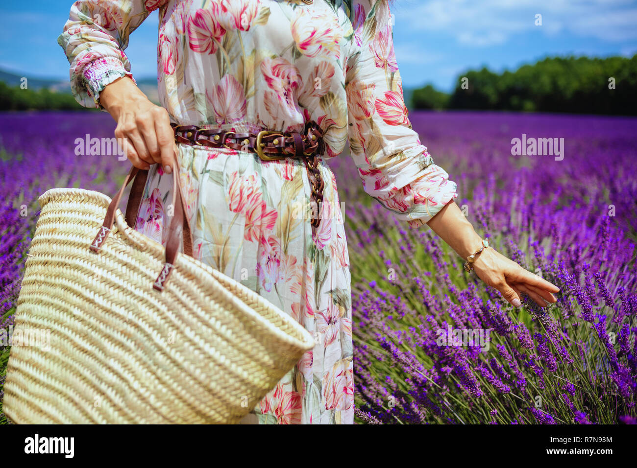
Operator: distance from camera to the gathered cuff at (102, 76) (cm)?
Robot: 109.3 cm.
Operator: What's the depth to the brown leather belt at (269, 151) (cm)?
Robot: 115.8 cm.
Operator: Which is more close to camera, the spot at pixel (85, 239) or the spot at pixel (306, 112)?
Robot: The spot at pixel (85, 239).
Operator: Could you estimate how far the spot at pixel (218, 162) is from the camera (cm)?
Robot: 113.0 cm.
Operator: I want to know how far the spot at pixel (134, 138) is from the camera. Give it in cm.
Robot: 105.3 cm.
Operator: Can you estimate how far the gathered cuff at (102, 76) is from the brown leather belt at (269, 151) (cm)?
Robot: 32.5 cm.
